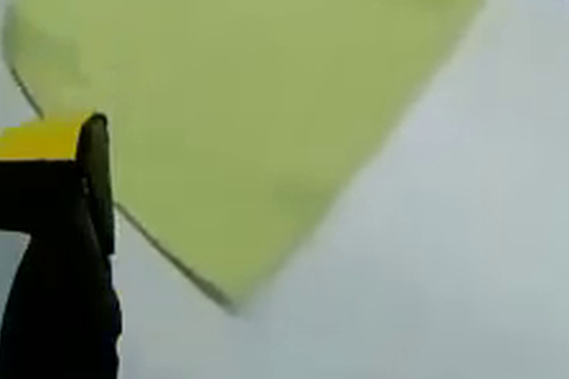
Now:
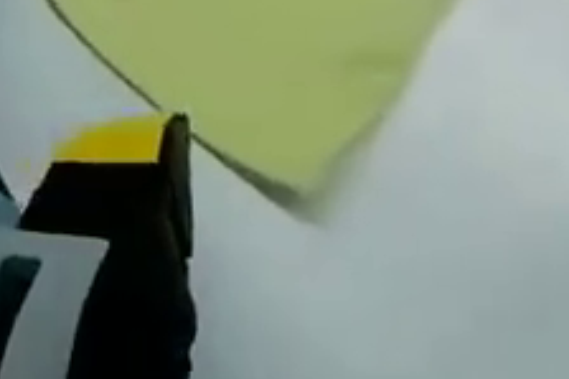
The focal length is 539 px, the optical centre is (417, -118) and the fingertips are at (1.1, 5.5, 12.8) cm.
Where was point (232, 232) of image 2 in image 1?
[171, 313]
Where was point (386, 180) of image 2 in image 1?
[304, 292]
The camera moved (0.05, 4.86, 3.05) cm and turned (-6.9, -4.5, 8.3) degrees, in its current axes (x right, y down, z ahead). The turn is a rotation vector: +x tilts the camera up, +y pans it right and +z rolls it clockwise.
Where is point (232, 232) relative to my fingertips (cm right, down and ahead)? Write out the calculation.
Same point in image 1: (171, 313)
Lens distortion: too large to triangulate
Depth by eye ≈ 13.8 cm
Right of the camera ≈ -5.9 cm
Down from the camera ≈ 11.2 cm
From the fingertips = (right, down, depth) - fingertips = (-5.9, 11.2, 13.8) - (1.1, 5.5, 12.8) = (-7.0, 5.7, 1.0) cm
Between the fingers? no
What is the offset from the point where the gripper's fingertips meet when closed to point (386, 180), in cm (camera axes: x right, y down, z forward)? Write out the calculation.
Same point in image 1: (304, 292)
Lens distortion: too large to triangulate
Depth by eye ≈ 14.8 cm
Right of the camera ≈ -1.0 cm
Down from the camera ≈ 9.2 cm
From the fingertips = (right, down, depth) - fingertips = (-1.0, 9.2, 14.8) - (1.1, 5.5, 12.8) = (-2.1, 3.7, 2.0) cm
Between the fingers? no
